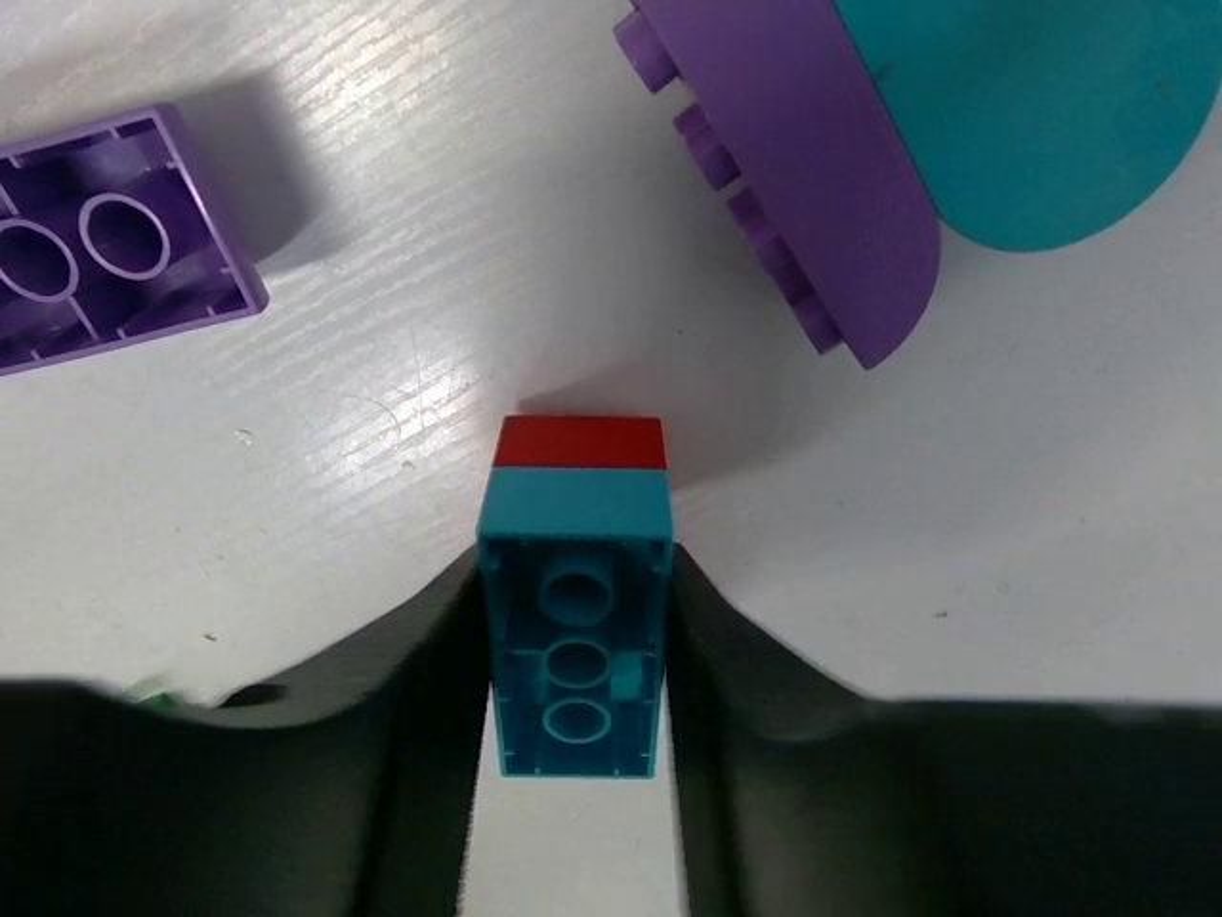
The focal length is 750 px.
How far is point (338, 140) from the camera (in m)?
0.126
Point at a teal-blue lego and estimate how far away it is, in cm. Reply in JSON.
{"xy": [575, 642], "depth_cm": 13.0}
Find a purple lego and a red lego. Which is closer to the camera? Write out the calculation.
Purple lego: at (117, 239), depth: about 11.7 cm
Red lego: at (579, 444), depth: about 14.3 cm
Compare the depths: 11.7 < 14.3
Closer: purple lego
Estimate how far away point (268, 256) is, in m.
0.137
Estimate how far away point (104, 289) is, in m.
0.124
